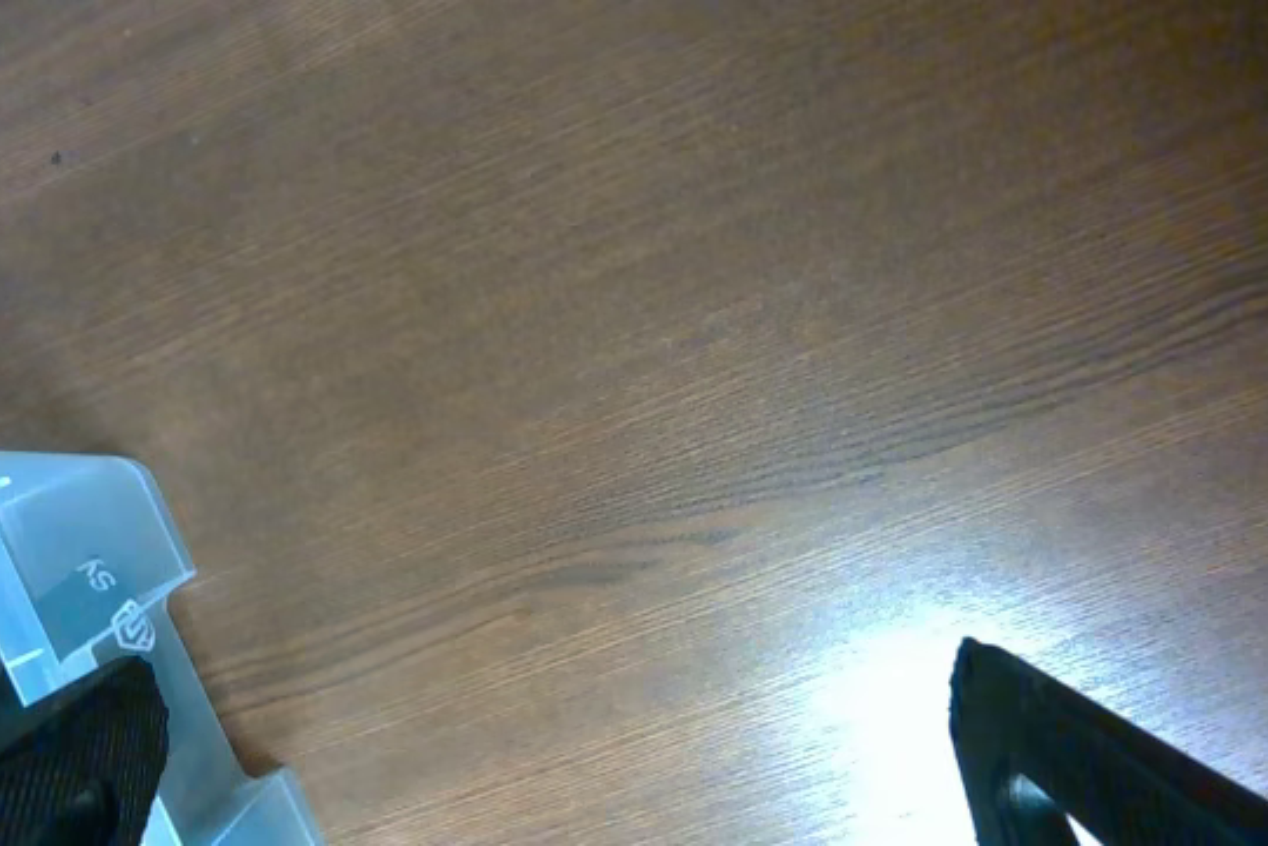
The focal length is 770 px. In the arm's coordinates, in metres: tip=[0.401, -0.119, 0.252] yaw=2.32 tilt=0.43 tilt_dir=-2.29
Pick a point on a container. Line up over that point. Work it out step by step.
Container: at (43, 525)
Going straight down, the gripper lands at: (553, 494)
Error right in the picture ≈ -0.175 m
Error up in the picture ≈ -0.002 m
Picture right, in the arm's axes = (cos(yaw), sin(yaw)) = (cos(2.32), sin(2.32)) = (-0.681, 0.732)
Picture up, in the arm's axes = (-sin(yaw), cos(yaw)) = (-0.732, -0.681)
Move = error right × picture right + error up × picture up = -0.175 × (-0.681, 0.732) + (-0.002) × (-0.732, -0.681) = (0.121, -0.127) m
New position = tip + move = (0.401, -0.119) + (0.121, -0.127) = (0.522, -0.246) m
Distance to move = √(0.121² + (-0.127)²) = 0.175 m
Already lined up (within 0.02 m)? 0.175 ≥ 0.02, so no
